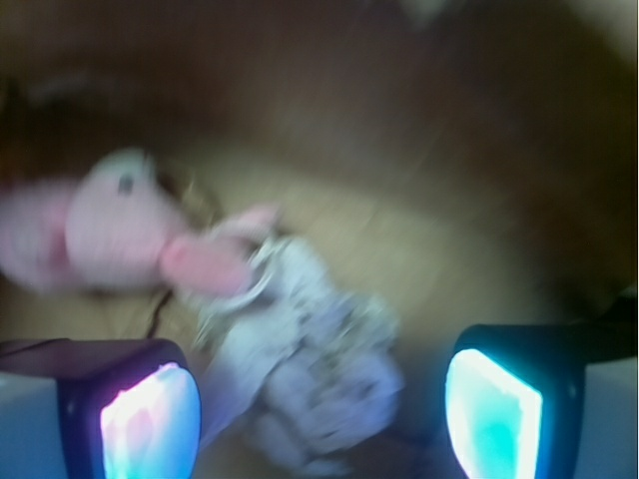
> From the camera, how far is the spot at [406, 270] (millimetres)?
118 mm.
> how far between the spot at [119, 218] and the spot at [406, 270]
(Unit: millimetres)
94 mm.
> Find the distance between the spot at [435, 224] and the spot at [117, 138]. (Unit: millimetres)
129 mm.
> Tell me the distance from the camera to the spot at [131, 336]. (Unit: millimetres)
115 mm.
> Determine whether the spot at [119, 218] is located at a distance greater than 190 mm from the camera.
No.
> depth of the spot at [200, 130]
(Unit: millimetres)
126 mm.
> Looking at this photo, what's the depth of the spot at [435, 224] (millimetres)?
118 mm.
